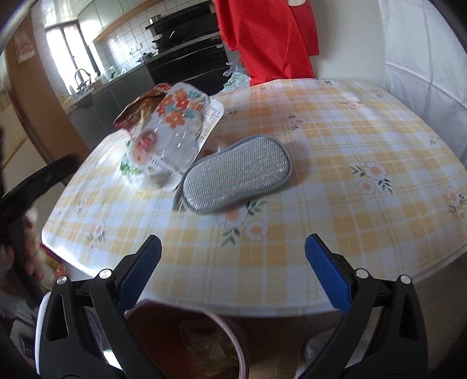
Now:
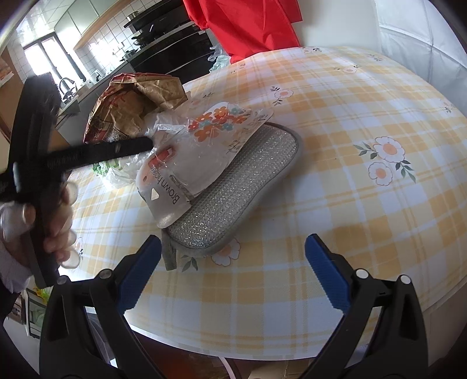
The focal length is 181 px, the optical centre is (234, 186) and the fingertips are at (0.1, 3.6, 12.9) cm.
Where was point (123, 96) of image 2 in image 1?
[157, 101]
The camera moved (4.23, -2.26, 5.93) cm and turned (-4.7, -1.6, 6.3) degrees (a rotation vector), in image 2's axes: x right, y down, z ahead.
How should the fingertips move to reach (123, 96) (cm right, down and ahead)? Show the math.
Match in image 1: (157, 101)
Lens distortion: too large to triangulate
Depth by eye ~ 19.9 cm
Right of the camera ~ -15.9 cm
Down from the camera ~ -13.0 cm
From the fingertips = (right, down, depth) - fingertips = (-15.9, -13.0, 19.9) - (0.1, 3.6, 12.9) = (-16.0, -16.6, 7.0) cm
Would the fingertips close on that exact spot? no
